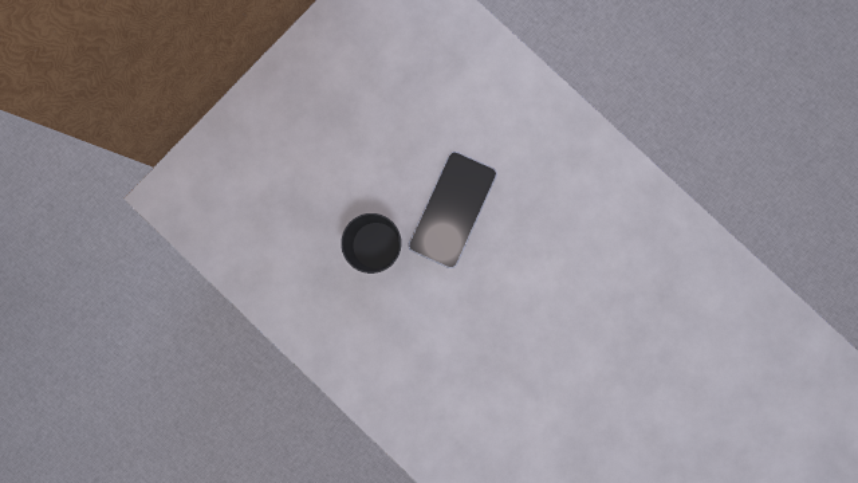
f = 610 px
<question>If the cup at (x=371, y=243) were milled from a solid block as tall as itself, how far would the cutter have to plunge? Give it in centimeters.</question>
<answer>6.5</answer>
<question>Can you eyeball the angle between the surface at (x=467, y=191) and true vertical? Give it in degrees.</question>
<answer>90</answer>
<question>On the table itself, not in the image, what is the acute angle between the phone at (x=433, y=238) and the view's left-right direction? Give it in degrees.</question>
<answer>66</answer>
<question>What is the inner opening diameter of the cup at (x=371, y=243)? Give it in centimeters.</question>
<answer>7.2</answer>
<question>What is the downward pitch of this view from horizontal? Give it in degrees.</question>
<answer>87</answer>
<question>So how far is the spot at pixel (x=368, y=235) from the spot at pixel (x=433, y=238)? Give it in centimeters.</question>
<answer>9.0</answer>
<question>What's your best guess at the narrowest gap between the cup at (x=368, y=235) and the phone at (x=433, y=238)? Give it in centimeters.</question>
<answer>1.0</answer>
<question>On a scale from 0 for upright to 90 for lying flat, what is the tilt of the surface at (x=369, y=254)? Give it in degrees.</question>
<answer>90</answer>
